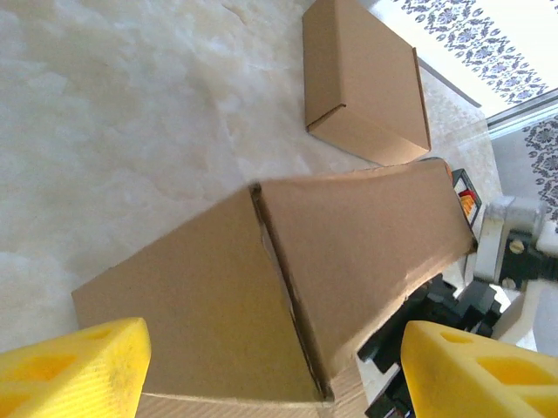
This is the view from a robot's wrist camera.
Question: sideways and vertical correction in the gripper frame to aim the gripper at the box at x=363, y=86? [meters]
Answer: right: 0.087; up: 0.035

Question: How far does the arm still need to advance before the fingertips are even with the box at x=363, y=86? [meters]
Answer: 0.292

